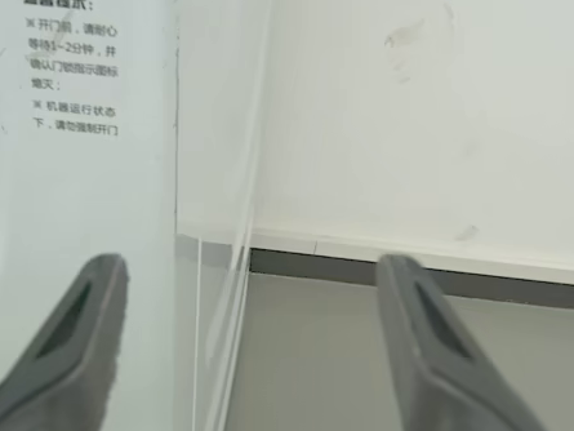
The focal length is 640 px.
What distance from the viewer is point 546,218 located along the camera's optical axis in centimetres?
88.2

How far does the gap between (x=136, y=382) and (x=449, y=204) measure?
2.246 ft

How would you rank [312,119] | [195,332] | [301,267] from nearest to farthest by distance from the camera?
[195,332] < [312,119] < [301,267]

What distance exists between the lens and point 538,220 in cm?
88.5

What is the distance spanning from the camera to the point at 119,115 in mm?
210

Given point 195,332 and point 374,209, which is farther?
point 374,209

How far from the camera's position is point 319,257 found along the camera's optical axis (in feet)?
3.093

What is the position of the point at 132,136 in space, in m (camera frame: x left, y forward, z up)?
(0.053, 0.214, 0.027)

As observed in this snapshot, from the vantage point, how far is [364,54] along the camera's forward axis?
806 millimetres

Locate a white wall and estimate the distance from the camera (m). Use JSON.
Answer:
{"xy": [554, 12], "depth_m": 0.763}

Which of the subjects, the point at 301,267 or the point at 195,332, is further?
the point at 301,267

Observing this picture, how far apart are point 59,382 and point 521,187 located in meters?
0.858

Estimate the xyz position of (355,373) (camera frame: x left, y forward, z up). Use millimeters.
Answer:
(-85, 797, -200)

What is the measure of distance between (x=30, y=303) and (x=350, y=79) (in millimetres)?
637

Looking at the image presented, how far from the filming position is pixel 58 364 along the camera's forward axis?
0.272 ft

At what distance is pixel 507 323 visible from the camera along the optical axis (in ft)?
2.977

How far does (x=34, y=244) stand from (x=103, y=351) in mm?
162

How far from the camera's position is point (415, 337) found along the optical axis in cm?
9.1
